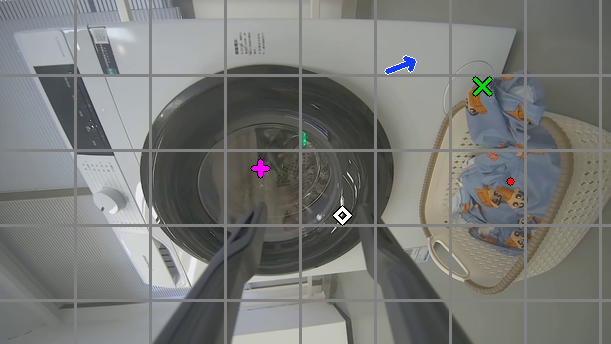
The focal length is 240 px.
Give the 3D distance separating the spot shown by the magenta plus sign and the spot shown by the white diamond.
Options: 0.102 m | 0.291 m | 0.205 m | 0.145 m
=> 0.205 m
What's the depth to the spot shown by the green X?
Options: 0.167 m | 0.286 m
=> 0.286 m
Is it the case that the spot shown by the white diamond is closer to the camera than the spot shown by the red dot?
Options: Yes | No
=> No
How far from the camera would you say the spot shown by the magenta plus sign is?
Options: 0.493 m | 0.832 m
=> 0.493 m
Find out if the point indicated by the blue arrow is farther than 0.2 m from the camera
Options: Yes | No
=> Yes
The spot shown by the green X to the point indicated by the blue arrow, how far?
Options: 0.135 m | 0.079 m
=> 0.135 m
